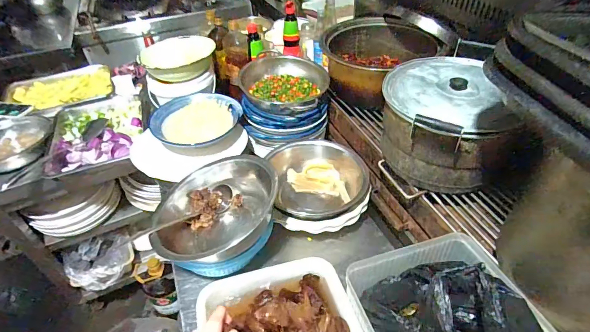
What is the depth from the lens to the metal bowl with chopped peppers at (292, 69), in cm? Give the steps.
Edges: (238, 81), (330, 81)
Real size parallel to the image plane ≈ 26.9 cm
Size in the image = 330 - 238 = 92 px
Focal length ≈ 350 px
Depth = focal length × real size / size in the image = 350 × 26.9 / 92 = 102.3 cm
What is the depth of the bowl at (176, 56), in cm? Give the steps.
Edges: (138, 61), (215, 46)
Real size parallel to the image plane ≈ 24.7 cm
Size in the image = √((215 - 138)² + (61 - 46)²) = 78 px
Depth = focal length × real size / size in the image = 350 × 24.7 / 78 = 110.8 cm
